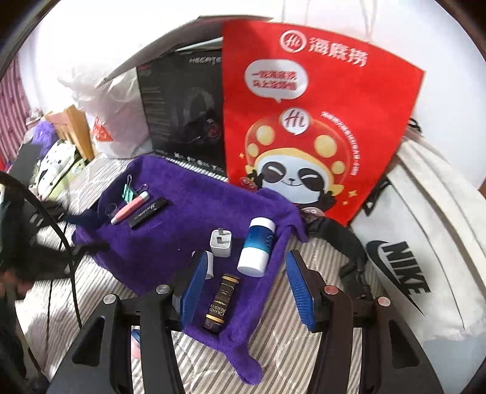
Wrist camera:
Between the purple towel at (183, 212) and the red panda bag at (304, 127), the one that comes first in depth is the red panda bag.
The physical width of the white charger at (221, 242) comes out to 0.028 m.
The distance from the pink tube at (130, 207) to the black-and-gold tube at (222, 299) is 0.226 m.
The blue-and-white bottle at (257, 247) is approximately 0.035 m in width.
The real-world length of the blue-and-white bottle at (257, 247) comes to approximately 0.082 m.
